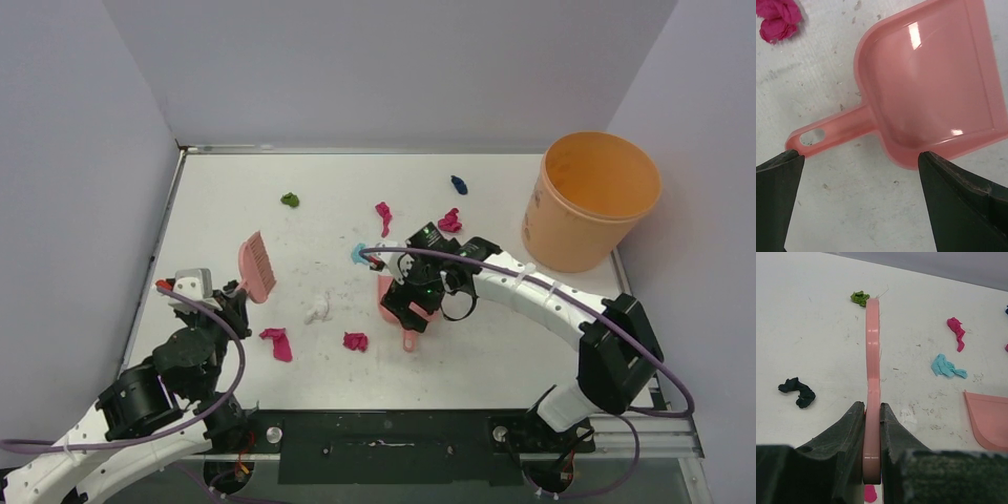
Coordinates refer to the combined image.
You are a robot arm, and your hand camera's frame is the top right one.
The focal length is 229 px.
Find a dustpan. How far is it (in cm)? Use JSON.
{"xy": [932, 78], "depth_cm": 21.6}
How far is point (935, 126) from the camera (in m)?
0.232
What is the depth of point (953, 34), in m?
0.202
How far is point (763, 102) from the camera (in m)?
0.234
